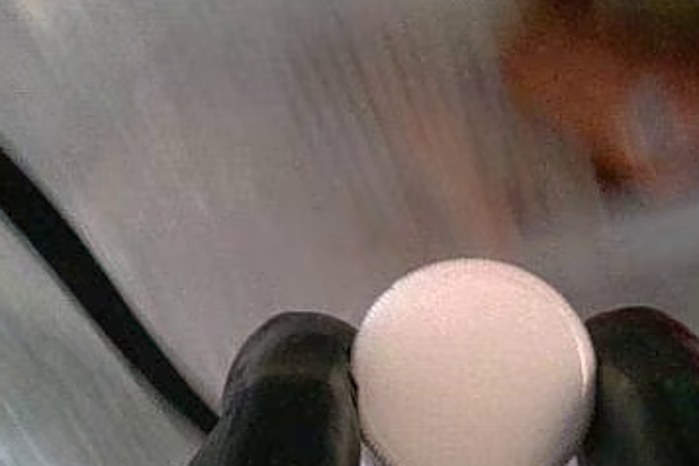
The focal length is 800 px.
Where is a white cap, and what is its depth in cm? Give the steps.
Location: (472, 353)
Opposite edges: (359, 385), (592, 385)
Size in pixels = 592 − 359 = 233 px
True size ≈ 2.6 cm
Distance from the camera = focal length × true size ÷ size in pixels = 800 × 2.6 ÷ 233 = 8.9 cm
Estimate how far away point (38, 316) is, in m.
0.20
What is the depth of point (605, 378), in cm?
8.7
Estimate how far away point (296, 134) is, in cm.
23.9
